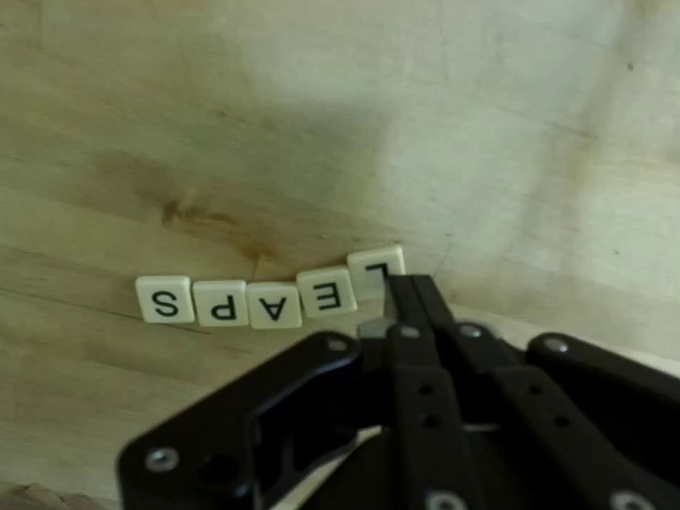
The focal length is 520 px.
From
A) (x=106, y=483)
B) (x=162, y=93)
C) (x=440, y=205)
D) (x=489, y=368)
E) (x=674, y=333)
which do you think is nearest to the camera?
(x=106, y=483)

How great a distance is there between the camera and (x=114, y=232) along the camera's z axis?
17.0 centimetres

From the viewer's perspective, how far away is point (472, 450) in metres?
0.090

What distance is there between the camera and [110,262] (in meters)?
0.177

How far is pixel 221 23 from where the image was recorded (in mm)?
138

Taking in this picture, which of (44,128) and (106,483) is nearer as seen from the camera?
(106,483)

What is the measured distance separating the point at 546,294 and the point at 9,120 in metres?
0.185

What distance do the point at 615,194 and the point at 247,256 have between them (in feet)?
0.397

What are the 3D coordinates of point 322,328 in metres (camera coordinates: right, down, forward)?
(-0.007, 0.028, 0.196)

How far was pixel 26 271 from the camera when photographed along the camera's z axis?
17.7cm

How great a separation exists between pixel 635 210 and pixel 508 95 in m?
0.061

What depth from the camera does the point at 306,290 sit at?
0.597ft

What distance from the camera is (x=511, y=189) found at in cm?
16.8

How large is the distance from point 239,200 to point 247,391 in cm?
7.9

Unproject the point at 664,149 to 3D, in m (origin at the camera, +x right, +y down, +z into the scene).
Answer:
(0.098, -0.032, 0.163)

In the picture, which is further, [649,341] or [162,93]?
[649,341]

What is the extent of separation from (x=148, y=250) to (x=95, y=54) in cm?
6.4

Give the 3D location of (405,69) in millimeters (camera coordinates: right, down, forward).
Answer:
(18, -52, 146)

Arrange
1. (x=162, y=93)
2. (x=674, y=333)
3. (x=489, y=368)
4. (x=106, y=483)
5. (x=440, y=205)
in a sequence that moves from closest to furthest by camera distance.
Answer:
(x=106, y=483), (x=489, y=368), (x=162, y=93), (x=440, y=205), (x=674, y=333)

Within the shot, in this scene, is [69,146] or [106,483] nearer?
[106,483]

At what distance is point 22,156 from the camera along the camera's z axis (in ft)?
0.508

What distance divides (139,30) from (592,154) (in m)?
0.136

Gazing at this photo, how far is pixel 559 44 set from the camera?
14.5 cm
